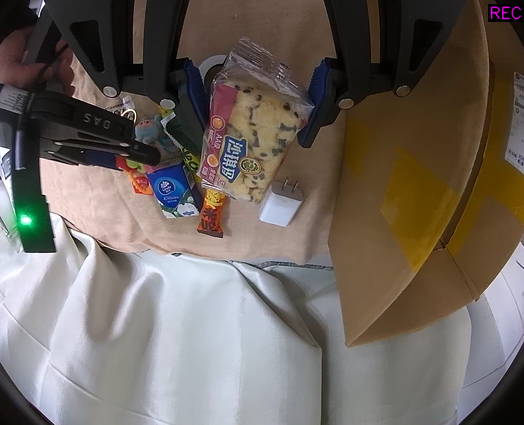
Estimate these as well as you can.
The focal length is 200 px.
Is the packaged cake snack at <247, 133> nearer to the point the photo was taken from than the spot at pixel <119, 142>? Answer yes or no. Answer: yes
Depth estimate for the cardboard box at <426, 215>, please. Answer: approx. 0.073 m
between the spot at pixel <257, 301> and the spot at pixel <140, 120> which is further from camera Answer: the spot at pixel <257, 301>
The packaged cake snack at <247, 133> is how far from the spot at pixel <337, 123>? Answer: approx. 0.128 m
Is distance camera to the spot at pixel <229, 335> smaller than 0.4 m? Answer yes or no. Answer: yes
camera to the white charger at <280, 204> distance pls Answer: approx. 0.214 m
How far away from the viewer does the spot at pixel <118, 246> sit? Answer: approx. 0.308 m
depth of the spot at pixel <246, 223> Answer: approx. 0.263 m
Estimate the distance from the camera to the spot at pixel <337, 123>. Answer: approx. 0.177 m
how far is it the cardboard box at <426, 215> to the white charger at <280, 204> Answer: approx. 0.152 m
